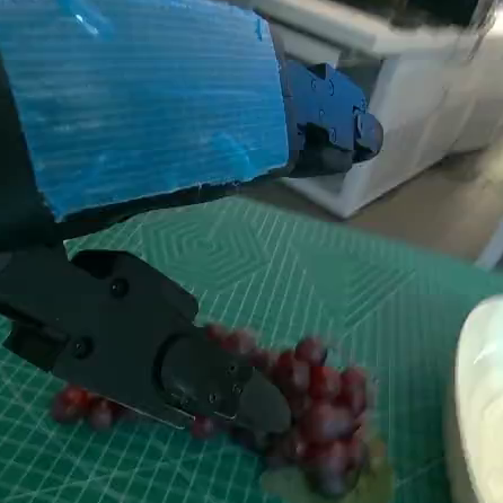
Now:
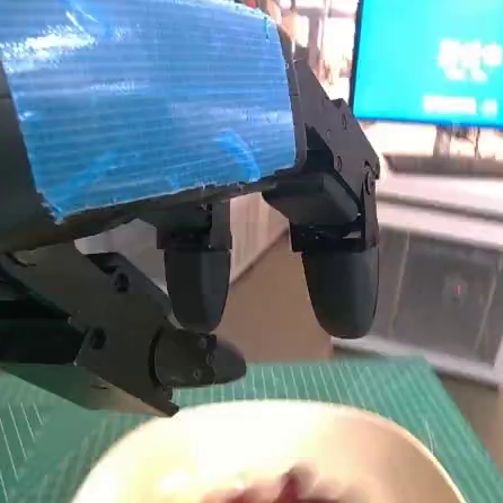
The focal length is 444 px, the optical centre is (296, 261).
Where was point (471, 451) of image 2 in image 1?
out of view
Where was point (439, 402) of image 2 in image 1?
out of view
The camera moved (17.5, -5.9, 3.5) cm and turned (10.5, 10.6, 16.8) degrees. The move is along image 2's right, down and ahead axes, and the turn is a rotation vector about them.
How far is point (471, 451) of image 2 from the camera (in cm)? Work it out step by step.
Match in image 1: out of view, so can't triangulate
Depth ≈ 37.7 cm
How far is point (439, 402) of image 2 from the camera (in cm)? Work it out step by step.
Match in image 1: out of view, so can't triangulate
Depth ≈ 43.7 cm
